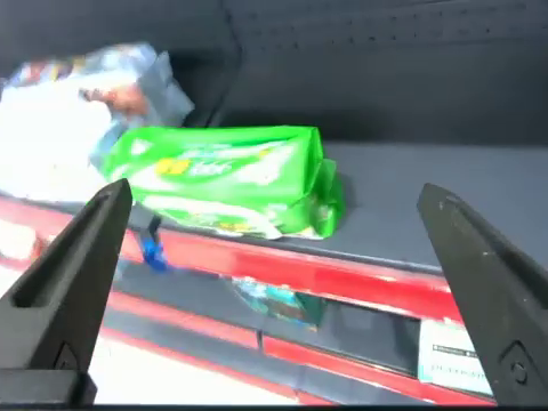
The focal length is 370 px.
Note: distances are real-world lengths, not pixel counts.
The straight-line distance between the spot at pixel (328, 263) and the spot at pixel (7, 63) is 86.2 cm.
Looking through the camera, the spot at pixel (7, 63) is about 78.8 cm away.
Of the spot at pixel (392, 377) and the spot at pixel (174, 193), the camera is farther from the spot at pixel (392, 377).
